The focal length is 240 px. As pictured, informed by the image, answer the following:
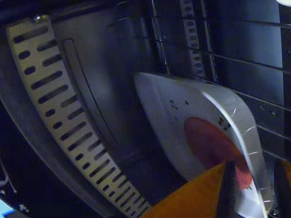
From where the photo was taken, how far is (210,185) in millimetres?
120

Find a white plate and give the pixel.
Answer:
(221, 122)

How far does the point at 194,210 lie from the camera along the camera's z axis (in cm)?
9.8

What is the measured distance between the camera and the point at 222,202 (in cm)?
10.0

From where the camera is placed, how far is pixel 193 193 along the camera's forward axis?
0.374ft

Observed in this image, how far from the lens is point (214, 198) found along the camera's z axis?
106mm
